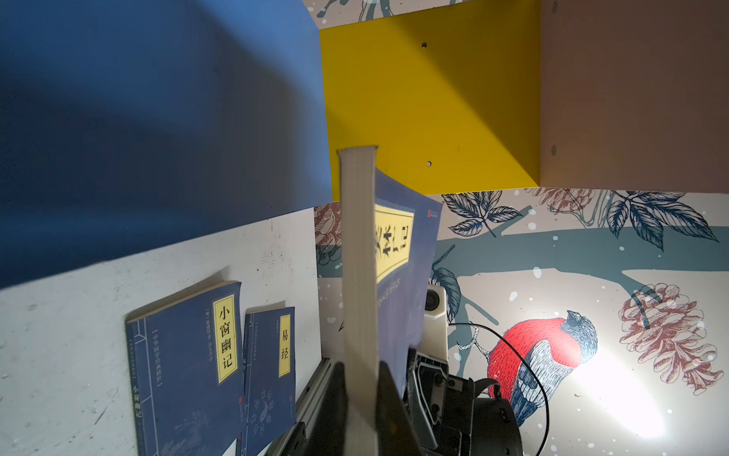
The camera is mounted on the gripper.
Query: How far from the camera would you say the spot at 388,408 is in centimetres?
Result: 7.2 cm
Query: What's the length of the vector from the spot at 388,408 to the spot at 503,299 in centimetres?
Result: 69.2 cm
Query: How far away does the spot at 572,348 sit from the point where this was shot in centimetres?
Result: 64.4 cm
